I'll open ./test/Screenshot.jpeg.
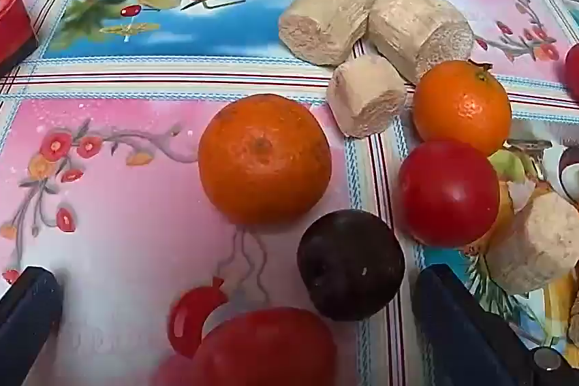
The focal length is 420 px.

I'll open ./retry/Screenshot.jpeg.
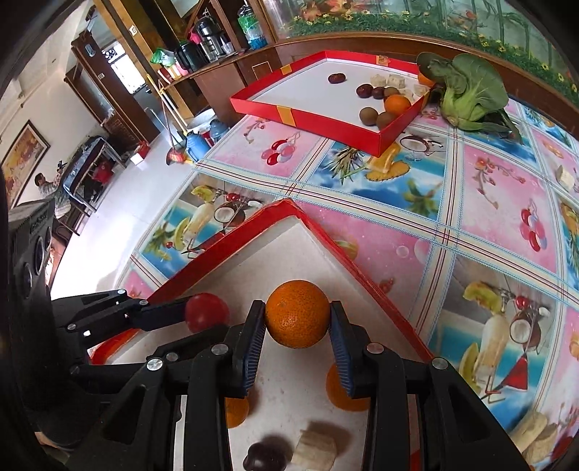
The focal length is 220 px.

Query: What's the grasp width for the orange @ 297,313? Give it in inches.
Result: 1.3
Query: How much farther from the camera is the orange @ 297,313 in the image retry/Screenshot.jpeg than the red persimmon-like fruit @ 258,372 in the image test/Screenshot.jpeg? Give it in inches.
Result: 0.9
